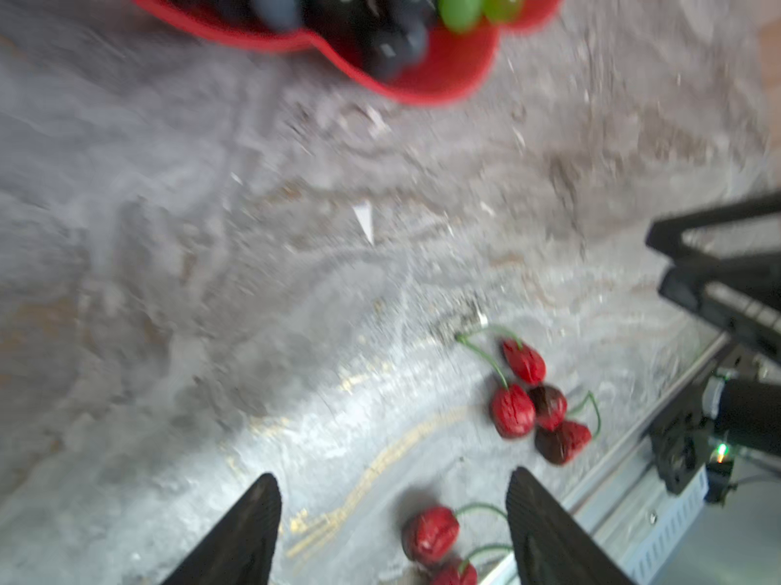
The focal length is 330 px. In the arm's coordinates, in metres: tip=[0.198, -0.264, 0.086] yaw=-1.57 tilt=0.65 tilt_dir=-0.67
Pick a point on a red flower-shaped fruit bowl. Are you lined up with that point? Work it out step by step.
Red flower-shaped fruit bowl: pixel (439, 82)
Where the gripper would land, going straight down: (323, 415)
Error right in the picture ≈ 0.035 m
Error up in the picture ≈ 0.137 m
Picture right, in the arm's axes = (cos(yaw), sin(yaw)) = (cos(-1.57), sin(-1.57)) = (0.001, -1.000)
Picture up, in the arm's axes = (-sin(yaw), cos(yaw)) = (1.000, 0.001)
Move = error right × picture right + error up × picture up = 0.035 × (0.001, -1.000) + 0.137 × (1.000, 0.001) = (0.137, -0.035) m
Target = tip + move = (0.198, -0.264) + (0.137, -0.035) = (0.335, -0.299) m
Length of the move = √(0.137² + (-0.035)²) = 0.141 m
Lined up (within 0.02 m)? 0.141 ≥ 0.02, so no
